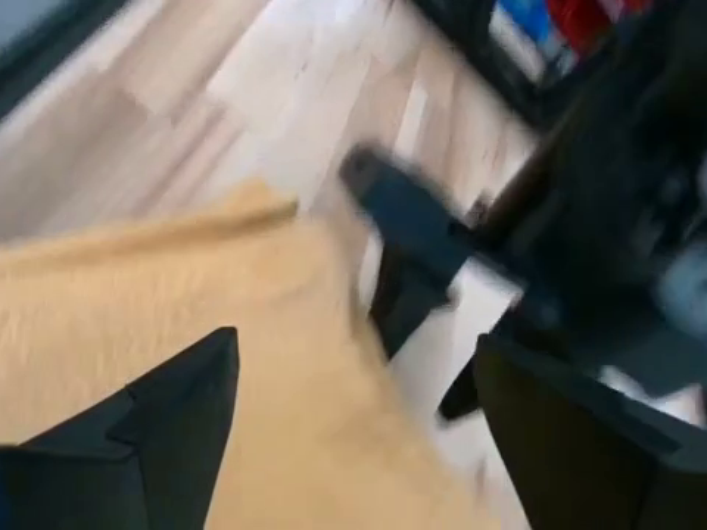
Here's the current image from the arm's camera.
In this image, the depth of point (595, 224) is roughly 0.17 m.
In this image, the depth of point (642, 498) is roughly 0.06 m.
In this image, the depth of point (15, 373) is roughly 0.16 m.
In this image, the depth of point (560, 99) is roughly 0.53 m.
In this image, the depth of point (670, 477) is roughly 0.06 m.
In this image, the depth of point (84, 178) is roughly 0.20 m.
